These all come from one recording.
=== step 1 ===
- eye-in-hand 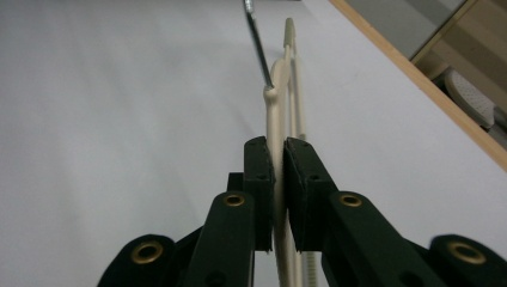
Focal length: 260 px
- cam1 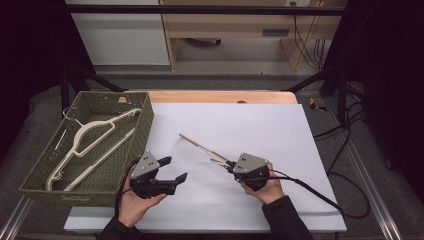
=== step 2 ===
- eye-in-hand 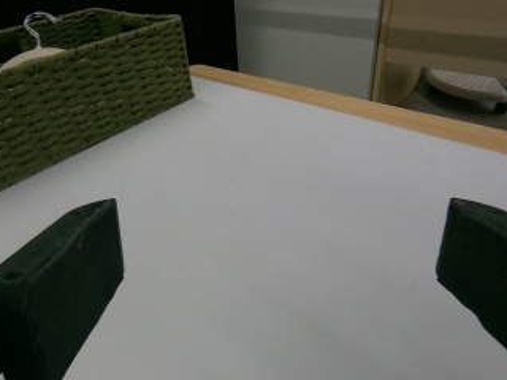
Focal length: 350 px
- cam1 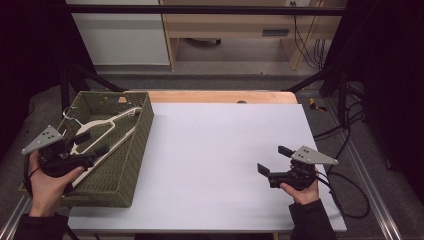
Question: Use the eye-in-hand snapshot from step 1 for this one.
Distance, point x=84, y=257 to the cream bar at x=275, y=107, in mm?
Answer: 138

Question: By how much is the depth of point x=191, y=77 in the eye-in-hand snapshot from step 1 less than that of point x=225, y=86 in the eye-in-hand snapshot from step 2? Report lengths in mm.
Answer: 333

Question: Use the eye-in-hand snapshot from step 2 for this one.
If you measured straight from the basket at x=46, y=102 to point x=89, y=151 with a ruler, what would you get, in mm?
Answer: 78

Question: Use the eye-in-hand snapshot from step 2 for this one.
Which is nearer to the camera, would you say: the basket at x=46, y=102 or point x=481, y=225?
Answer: point x=481, y=225

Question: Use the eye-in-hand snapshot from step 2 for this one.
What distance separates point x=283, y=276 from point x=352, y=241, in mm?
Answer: 68

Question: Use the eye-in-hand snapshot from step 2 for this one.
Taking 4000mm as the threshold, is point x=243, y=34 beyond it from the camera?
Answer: No

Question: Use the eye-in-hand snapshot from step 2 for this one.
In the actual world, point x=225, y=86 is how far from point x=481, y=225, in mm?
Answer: 548

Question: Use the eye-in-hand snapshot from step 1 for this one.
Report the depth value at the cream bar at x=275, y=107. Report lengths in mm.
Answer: 96

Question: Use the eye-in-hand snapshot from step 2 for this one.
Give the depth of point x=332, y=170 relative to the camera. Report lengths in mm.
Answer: 371

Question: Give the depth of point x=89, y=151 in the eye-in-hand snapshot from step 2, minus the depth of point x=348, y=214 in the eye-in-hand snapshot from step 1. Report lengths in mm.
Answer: 386

